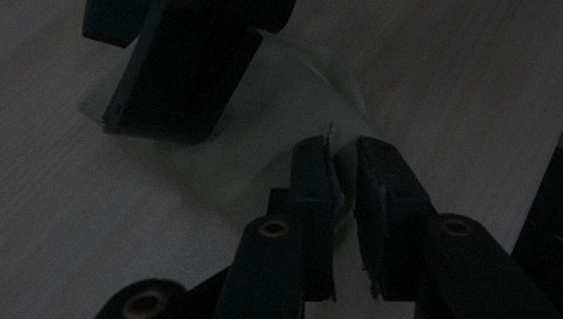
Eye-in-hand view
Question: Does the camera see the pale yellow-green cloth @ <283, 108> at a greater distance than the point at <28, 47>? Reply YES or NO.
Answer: NO

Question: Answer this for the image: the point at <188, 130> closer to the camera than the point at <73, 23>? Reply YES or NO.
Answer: YES

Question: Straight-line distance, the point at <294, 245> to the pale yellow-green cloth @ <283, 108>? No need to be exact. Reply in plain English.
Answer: The real-world distance between the point at <294, 245> and the pale yellow-green cloth @ <283, 108> is approximately 2 inches.

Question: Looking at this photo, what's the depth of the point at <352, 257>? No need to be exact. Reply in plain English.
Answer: Measured from the camera, the point at <352, 257> is 4 inches away.

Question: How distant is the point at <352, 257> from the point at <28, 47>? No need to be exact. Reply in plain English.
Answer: Straight-line distance, the point at <28, 47> to the point at <352, 257>: 6 inches.

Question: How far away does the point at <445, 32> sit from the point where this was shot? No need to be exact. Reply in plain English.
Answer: The point at <445, 32> has a depth from the camera of 6 inches.

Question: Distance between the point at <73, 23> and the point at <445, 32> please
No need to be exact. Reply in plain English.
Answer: Taking depth into account, the point at <73, 23> and the point at <445, 32> are 6 inches apart.

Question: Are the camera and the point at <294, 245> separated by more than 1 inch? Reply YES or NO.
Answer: YES

